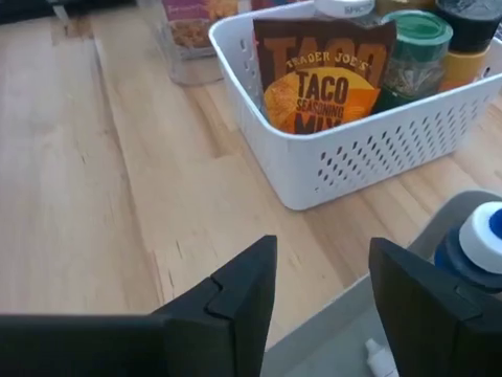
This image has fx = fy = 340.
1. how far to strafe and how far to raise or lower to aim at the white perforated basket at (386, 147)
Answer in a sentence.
Centering the claw on the white perforated basket at (386, 147) means moving it 4.9 cm right and 0.2 cm up.
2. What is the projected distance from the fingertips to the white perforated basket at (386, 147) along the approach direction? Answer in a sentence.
The forward distance from the fingertips along the tool axis to the white perforated basket at (386, 147) is 13.0 cm.
